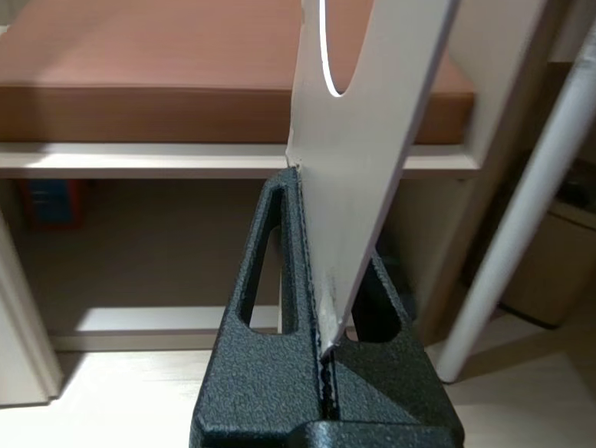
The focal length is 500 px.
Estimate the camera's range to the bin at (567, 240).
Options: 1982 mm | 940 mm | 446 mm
940 mm
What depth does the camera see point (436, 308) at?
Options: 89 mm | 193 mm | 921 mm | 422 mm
921 mm
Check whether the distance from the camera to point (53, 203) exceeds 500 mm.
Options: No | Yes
Yes
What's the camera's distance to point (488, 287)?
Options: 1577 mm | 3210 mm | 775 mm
775 mm
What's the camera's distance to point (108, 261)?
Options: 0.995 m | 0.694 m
0.995 m
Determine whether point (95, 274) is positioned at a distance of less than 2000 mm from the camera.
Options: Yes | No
Yes
